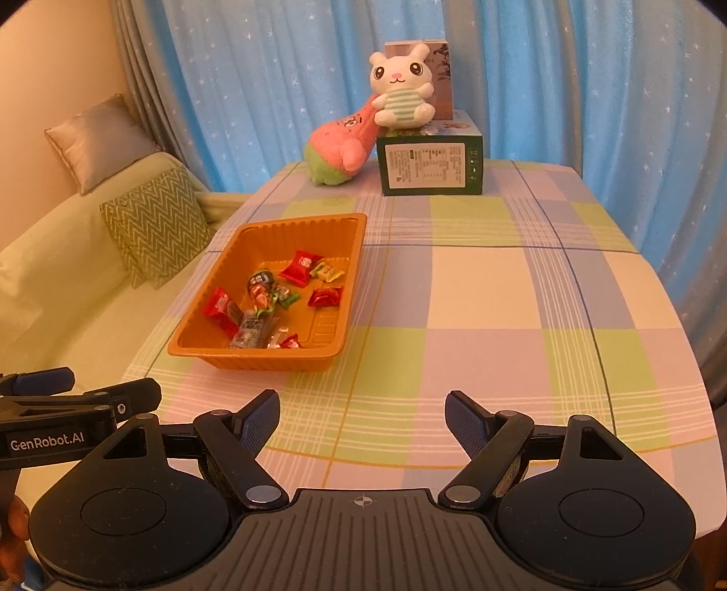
| farther from viewpoint the spot at 246,268 vs the spot at 139,306 | spot at 139,306 |
| farther from viewpoint the spot at 192,227 vs the spot at 426,431 | spot at 192,227 |
| camera-to-spot at 126,85 distance (inches) | 43 |
| distance the spot at 139,306 to the spot at 246,268 (inches) | 34 |
